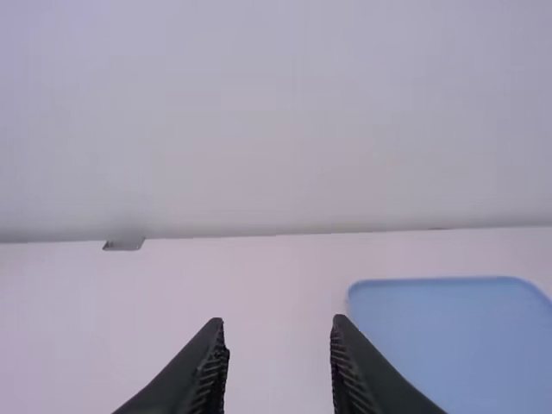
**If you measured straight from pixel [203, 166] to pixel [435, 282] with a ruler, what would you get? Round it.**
40 cm

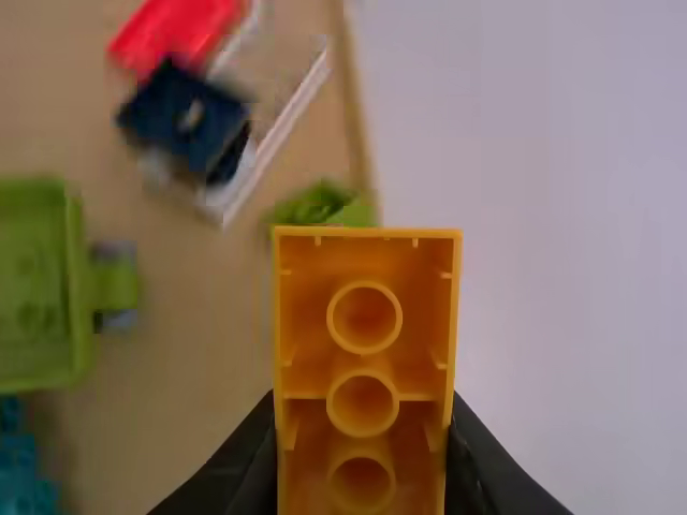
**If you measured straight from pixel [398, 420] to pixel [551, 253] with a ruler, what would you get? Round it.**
15 cm

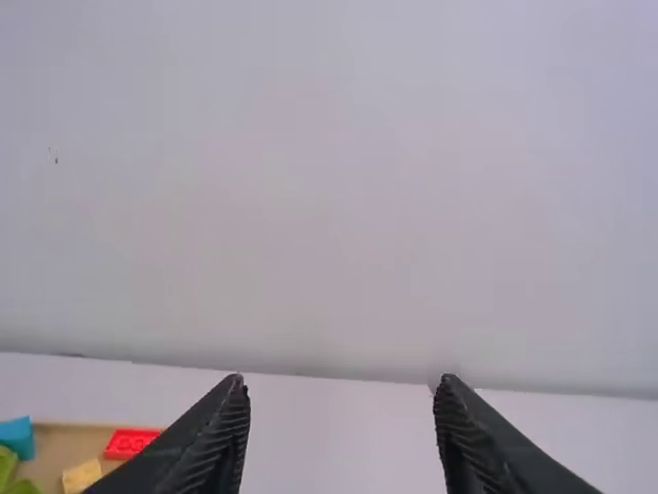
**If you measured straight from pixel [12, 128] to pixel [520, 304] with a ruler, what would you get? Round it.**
72 cm

